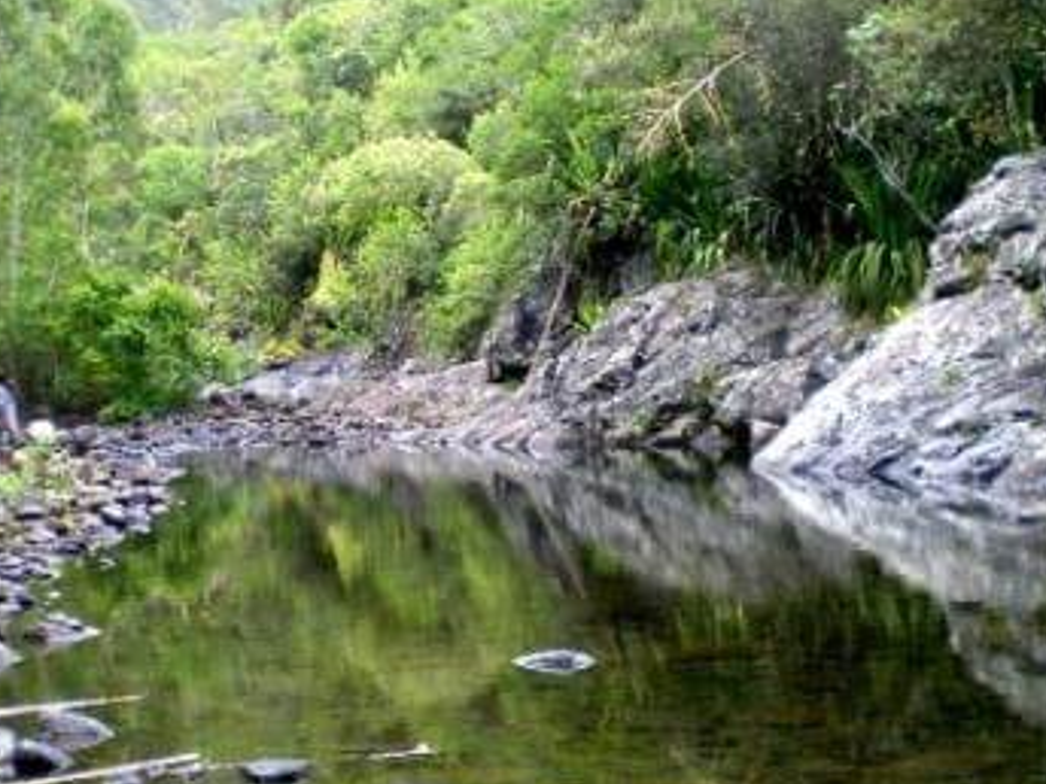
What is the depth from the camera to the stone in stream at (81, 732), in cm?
887.1
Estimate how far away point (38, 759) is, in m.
8.172
